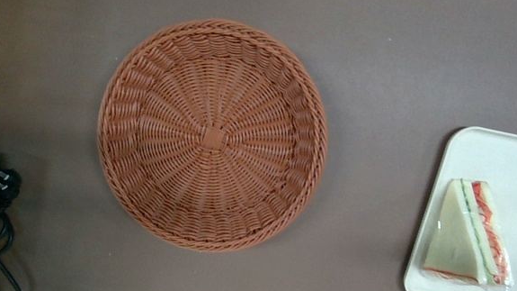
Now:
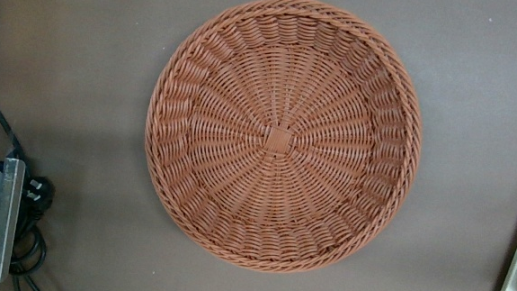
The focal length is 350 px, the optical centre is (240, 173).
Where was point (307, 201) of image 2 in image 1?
[240, 191]
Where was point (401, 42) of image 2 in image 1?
[317, 56]
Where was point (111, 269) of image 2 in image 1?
[72, 251]
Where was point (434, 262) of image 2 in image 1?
[351, 245]
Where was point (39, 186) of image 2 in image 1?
[6, 177]
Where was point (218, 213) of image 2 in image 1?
[163, 201]
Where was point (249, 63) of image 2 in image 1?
[188, 72]
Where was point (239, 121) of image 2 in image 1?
[179, 121]
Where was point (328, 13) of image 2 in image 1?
[248, 33]
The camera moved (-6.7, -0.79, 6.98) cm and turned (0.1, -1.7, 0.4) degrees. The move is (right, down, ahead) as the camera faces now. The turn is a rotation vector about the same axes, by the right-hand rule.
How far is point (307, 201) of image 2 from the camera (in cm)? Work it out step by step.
In image 1: (240, 191)
Lens distortion: small
Without the rotation = (240, 191) rotated by (-0.1, 1.7, -0.4) degrees = (251, 192)
Parallax in x = 251 - 307 = -56 px
Pixels from centre = 251 - 240 = 11 px
Depth = (focal length * move right - pixels from centre * move ahead) / parallax = (350 * (-6.7) - 11 * 6.98) / (-56) = (-2345 - 76.78) / (-56) = -2421.78 / (-56) = 43.2 cm
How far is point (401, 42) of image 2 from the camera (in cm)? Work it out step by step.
In image 1: (317, 56)
Lens distortion: small
Without the rotation = (317, 56) rotated by (-0.1, 1.7, -0.4) degrees = (327, 55)
Parallax in x = 327 - 401 = -74 px
Pixels from centre = 327 - 240 = 87 px
Depth = (focal length * move right - pixels from centre * move ahead) / parallax = (350 * (-6.7) - 87 * 6.98) / (-74) = (-2345 - 607.26) / (-74) = -2952.26 / (-74) = 39.9 cm
